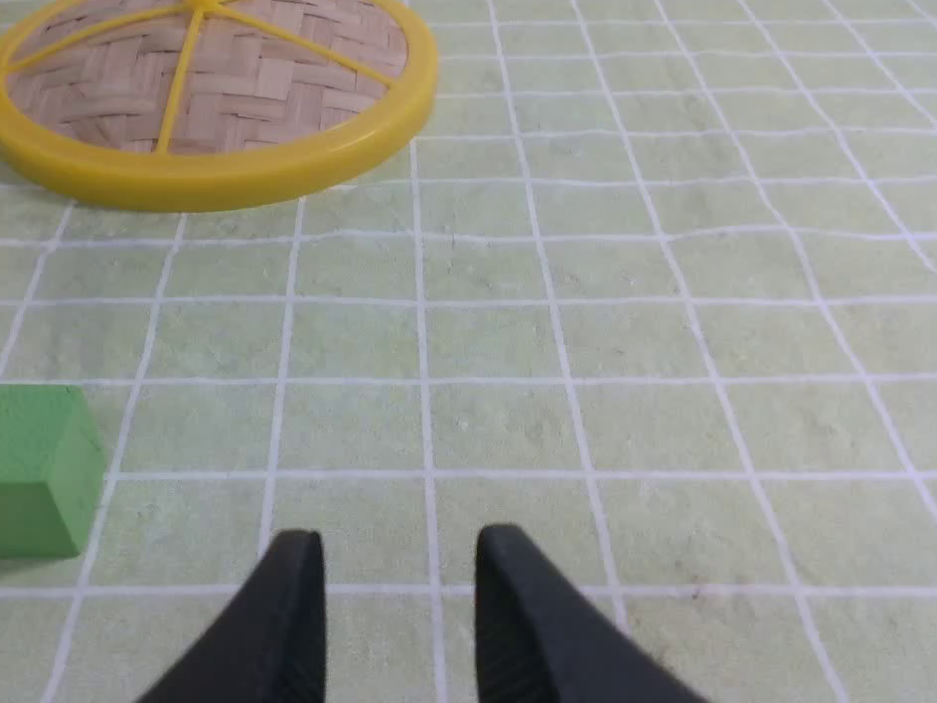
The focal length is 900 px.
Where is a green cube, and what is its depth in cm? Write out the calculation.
Position in the image: (5, 469)
Endpoints: (12, 384), (12, 558)
Span in the image = 558 - 384 = 174 px
Actual span ≈ 4.6 cm
Depth = focal length · actual span / span in the image = 900 · 4.6 / 174 = 23.8 cm
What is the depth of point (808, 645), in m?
0.219
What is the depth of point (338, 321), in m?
0.309
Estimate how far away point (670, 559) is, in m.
0.237
